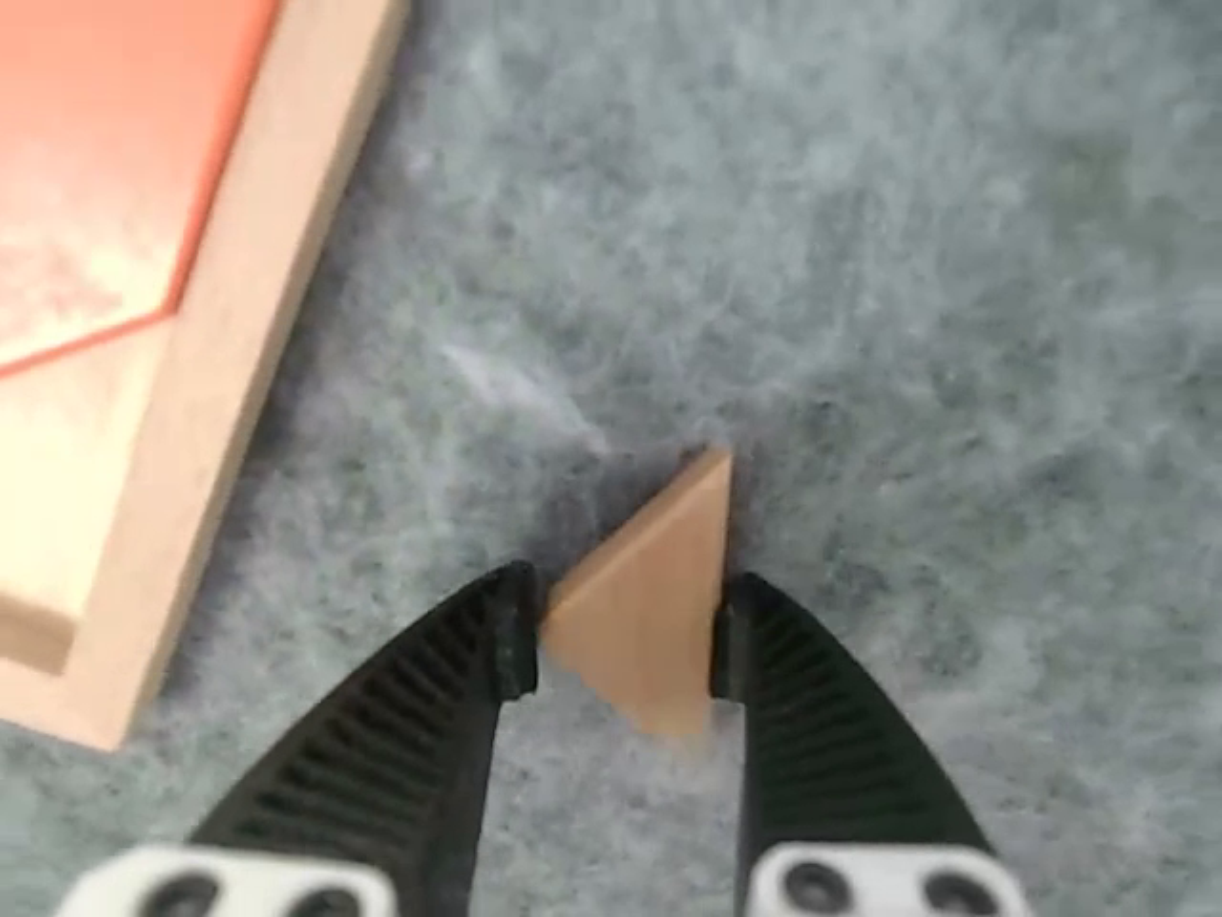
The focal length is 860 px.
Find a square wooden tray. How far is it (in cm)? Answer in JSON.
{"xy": [125, 434], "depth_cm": 11.0}
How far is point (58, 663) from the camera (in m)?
0.12
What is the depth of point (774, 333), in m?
0.11
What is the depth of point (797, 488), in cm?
11.6
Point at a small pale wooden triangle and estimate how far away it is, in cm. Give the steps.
Pixel: (631, 616)
Opposite edges: (563, 579), (721, 595)
Size in the image = √((721 − 563)² + (595 − 579)²) = 159 px
Physical size ≈ 2.1 cm
Depth = focal length × physical size / size in the image = 860 × 2.1 / 159 = 11.4 cm
